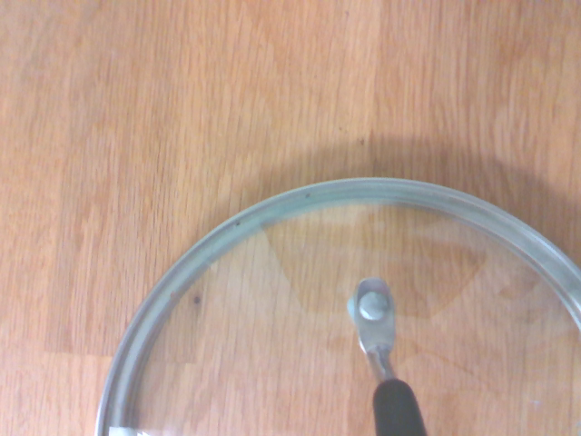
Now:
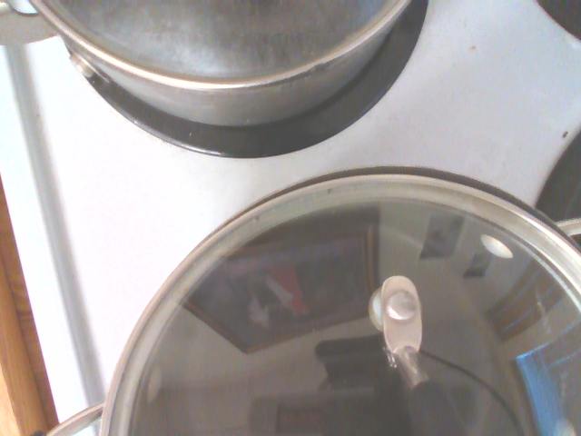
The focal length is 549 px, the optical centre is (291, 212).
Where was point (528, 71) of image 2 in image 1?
out of view
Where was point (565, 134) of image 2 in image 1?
out of view
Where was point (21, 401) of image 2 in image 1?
out of view
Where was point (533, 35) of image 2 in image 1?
out of view
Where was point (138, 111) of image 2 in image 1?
out of view
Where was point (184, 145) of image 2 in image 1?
out of view
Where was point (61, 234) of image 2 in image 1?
out of view
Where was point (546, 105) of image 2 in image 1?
out of view
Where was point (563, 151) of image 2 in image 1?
out of view
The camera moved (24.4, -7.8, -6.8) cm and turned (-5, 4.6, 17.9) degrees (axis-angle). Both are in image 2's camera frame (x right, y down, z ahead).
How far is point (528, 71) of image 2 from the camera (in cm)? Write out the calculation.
In image 1: out of view, so can't triangulate
Estimated depth ≈ 28.3 cm
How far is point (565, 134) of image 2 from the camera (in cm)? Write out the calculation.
In image 1: out of view, so can't triangulate
Estimated depth ≈ 28.5 cm
